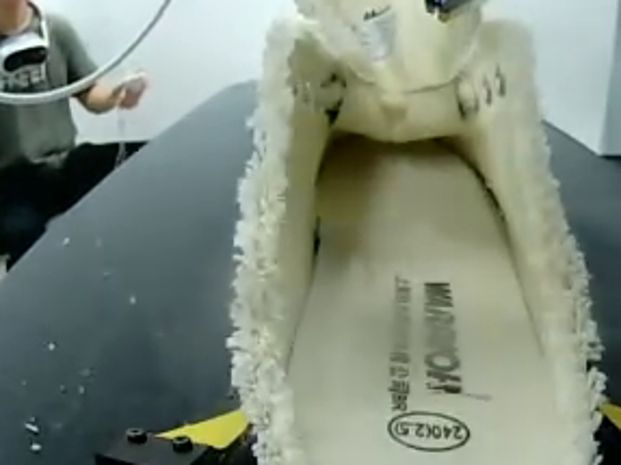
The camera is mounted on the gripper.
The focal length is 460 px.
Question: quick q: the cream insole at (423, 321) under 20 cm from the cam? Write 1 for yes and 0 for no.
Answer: 1

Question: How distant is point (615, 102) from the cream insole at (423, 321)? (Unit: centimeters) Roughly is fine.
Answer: About 27 cm

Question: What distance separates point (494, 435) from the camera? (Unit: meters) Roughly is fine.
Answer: About 0.09 m

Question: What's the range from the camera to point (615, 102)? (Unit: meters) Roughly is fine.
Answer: About 0.28 m

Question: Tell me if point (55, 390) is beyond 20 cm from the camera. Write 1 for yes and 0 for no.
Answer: 0

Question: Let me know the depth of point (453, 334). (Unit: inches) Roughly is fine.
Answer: About 5 in

